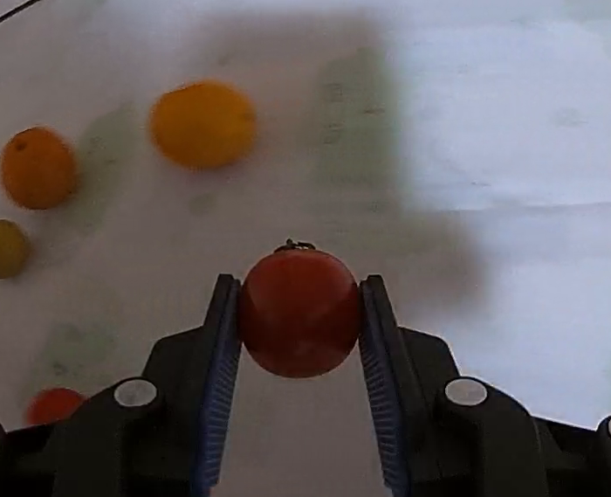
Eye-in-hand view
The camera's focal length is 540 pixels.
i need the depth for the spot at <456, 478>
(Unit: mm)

About 69 millimeters from the camera.

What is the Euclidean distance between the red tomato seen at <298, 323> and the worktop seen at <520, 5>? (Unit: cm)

approx 19.8 centimeters

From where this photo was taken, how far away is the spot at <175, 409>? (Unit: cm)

Roughly 8.0 centimeters.

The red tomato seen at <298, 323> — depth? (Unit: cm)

It's 11.3 centimeters away.

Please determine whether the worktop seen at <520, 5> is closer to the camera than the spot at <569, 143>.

Nope

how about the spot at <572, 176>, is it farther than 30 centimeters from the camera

Nope

